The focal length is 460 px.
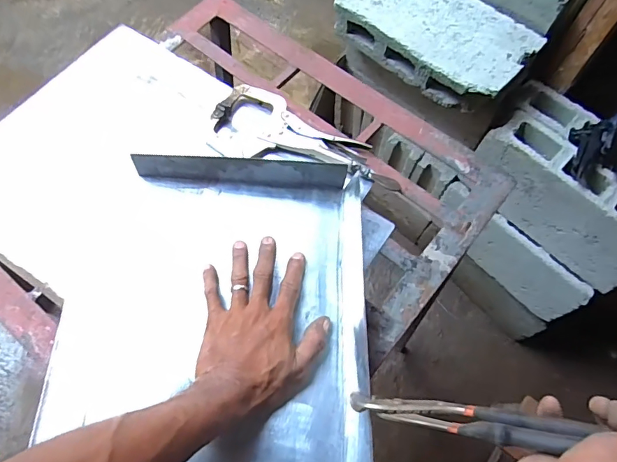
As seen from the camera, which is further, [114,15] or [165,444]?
[114,15]

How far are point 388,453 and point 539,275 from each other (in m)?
0.597

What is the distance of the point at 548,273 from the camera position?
42.18 inches

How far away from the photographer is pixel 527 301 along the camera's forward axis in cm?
119.4

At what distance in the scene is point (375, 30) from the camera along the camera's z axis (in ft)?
3.166

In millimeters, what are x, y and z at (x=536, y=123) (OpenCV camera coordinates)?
(462, -218, 952)

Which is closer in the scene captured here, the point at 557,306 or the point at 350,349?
the point at 350,349

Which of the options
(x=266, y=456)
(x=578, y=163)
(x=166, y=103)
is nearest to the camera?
(x=266, y=456)

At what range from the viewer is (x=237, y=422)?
454 mm

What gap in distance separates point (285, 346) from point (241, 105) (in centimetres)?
33.6

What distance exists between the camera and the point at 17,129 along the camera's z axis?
575 mm

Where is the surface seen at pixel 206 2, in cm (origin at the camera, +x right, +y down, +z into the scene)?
(-16.1, -35.9, 71.3)

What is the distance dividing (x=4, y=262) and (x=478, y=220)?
0.564m

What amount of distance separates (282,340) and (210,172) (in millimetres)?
226

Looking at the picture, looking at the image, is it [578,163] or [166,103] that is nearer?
[166,103]

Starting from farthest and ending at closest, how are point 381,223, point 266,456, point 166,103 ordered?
point 166,103 > point 381,223 > point 266,456

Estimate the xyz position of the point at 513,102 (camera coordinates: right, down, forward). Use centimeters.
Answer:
(44.1, -27.7, 100.5)

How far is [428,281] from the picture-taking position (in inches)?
20.99

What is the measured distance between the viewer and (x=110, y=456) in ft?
0.948

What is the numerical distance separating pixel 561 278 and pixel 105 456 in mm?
1024

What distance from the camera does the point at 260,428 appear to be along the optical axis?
455mm

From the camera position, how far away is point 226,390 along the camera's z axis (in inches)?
16.28
